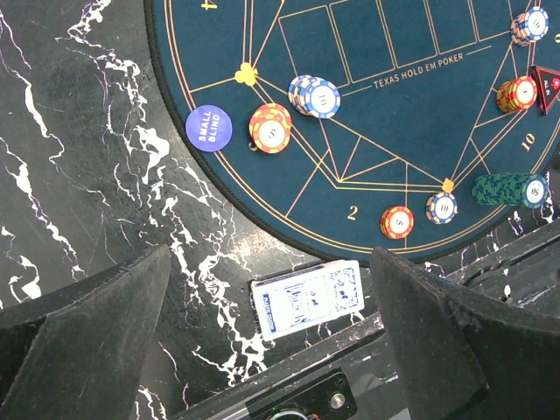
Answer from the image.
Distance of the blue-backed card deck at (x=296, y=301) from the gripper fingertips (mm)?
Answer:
The distance separating the blue-backed card deck at (x=296, y=301) from the fingertips is 258 mm.
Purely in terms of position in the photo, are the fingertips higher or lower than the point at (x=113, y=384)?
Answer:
The fingertips are higher in the photo.
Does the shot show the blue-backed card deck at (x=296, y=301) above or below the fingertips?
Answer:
In the shot, the blue-backed card deck at (x=296, y=301) is below the fingertips.
